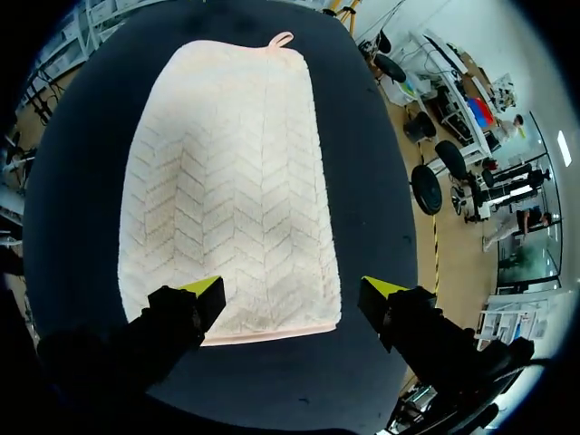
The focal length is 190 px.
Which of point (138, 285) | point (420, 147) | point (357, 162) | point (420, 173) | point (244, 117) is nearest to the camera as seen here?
point (138, 285)

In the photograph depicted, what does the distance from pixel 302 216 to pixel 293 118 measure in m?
0.12

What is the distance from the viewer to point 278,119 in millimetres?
205

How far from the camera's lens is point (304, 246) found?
0.19m

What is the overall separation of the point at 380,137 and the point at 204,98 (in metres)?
0.26

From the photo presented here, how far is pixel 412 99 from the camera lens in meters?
1.29

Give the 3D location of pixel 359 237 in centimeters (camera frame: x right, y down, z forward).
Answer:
(7.7, 2.6, 21.6)

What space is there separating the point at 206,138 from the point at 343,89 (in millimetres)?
234

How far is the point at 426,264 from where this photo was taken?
1218 millimetres

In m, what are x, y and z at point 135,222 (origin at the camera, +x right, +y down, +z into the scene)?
(-0.154, 0.007, 0.138)

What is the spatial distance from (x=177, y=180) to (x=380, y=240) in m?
0.24

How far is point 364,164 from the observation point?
0.24 m

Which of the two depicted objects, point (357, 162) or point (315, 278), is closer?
point (315, 278)

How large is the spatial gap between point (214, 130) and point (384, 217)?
0.23m

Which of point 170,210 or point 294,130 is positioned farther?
point 294,130

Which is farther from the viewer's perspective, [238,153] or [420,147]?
[420,147]

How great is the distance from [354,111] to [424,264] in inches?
56.46

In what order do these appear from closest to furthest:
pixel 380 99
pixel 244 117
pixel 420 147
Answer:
pixel 244 117
pixel 380 99
pixel 420 147

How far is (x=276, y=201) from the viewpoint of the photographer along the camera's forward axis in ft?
0.61

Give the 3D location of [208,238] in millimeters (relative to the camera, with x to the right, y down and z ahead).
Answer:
(-77, 21, 159)

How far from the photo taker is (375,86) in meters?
0.30

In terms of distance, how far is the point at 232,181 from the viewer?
176 millimetres

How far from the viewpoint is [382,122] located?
0.28 m
